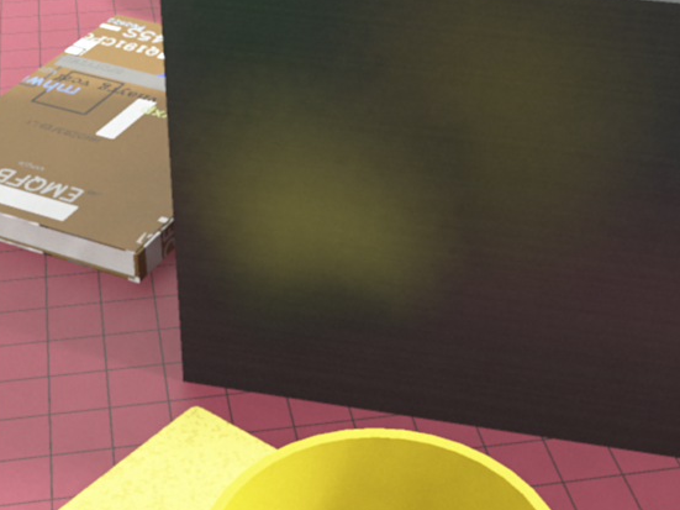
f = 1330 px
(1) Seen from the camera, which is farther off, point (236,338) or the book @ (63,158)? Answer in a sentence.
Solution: The farther one is the book @ (63,158).
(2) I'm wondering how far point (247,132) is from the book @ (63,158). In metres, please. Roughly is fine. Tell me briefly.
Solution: About 0.19 m, straight-line.
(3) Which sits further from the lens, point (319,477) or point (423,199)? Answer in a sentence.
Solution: It would be point (423,199).
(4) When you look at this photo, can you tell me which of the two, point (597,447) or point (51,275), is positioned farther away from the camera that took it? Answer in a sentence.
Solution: That would be point (51,275).
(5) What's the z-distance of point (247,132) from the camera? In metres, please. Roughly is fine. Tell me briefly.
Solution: Estimated at 0.43 m.
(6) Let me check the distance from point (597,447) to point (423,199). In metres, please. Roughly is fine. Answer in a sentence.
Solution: They're about 0.12 m apart.
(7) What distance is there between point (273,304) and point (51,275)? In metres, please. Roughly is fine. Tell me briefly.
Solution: Roughly 0.13 m.
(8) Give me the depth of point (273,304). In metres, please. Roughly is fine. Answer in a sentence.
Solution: I'd estimate 0.47 m.
